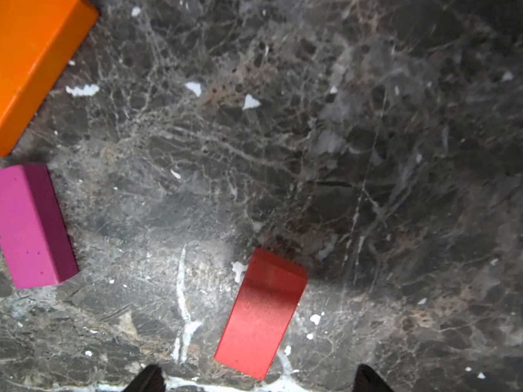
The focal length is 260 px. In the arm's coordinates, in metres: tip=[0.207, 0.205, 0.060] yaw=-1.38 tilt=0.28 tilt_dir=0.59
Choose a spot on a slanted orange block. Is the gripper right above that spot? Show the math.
Slanted orange block: pixel (35, 26)
Going straight down, the gripper lands at: (265, 319)
Error right in the picture ≈ -0.103 m
Error up in the picture ≈ 0.127 m
Picture right, in the arm's axes = (cos(yaw), sin(yaw)) = (cos(-1.38), sin(-1.38)) = (0.190, -0.982)
Picture up, in the arm's axes = (-sin(yaw), cos(yaw)) = (0.982, 0.190)
Move = error right × picture right + error up × picture up = -0.103 × (0.190, -0.982) + 0.127 × (0.982, 0.190) = (0.105, 0.125) m
New position = tip + move = (0.207, 0.205) + (0.105, 0.125) = (0.312, 0.330) m
Length of the move = √(0.105² + 0.125²) = 0.163 m
Lined up (within 0.02 m)? 0.163 ≥ 0.02, so no
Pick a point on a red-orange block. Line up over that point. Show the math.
Red-orange block: pixel (275, 281)
Going straight down, the gripper lands at: (265, 319)
Error right in the picture ≈ 0.005 m
Error up in the picture ≈ 0.019 m
Picture right, in the arm's axes = (cos(yaw), sin(yaw)) = (cos(-1.38), sin(-1.38)) = (0.190, -0.982)
Picture up, in the arm's axes = (-sin(yaw), cos(yaw)) = (0.982, 0.190)
Move = error right × picture right + error up × picture up = 0.005 × (0.190, -0.982) + 0.019 × (0.982, 0.190) = (0.020, -0.001) m
New position = tip + move = (0.207, 0.205) + (0.020, -0.001) = (0.227, 0.204) m
Length of the move = √(0.020² + (-0.001)²) = 0.02002 m
Lined up already (within 0.02 m)? 0.02002 ≥ 0.02, so no
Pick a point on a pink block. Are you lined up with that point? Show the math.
Pink block: pixel (17, 191)
Going straight down, the gripper lands at: (265, 319)
Error right in the picture ≈ -0.126 m
Error up in the picture ≈ 0.058 m
Picture right, in the arm's axes = (cos(yaw), sin(yaw)) = (cos(-1.38), sin(-1.38)) = (0.190, -0.982)
Picture up, in the arm's axes = (-sin(yaw), cos(yaw)) = (0.982, 0.190)
Move = error right × picture right + error up × picture up = -0.126 × (0.190, -0.982) + 0.058 × (0.982, 0.190) = (0.033, 0.135) m
New position = tip + move = (0.207, 0.205) + (0.033, 0.135) = (0.240, 0.340) m
Length of the move = √(0.033² + 0.135²) = 0.139 m
Lined up (within 0.02 m)? 0.139 ≥ 0.02, so no
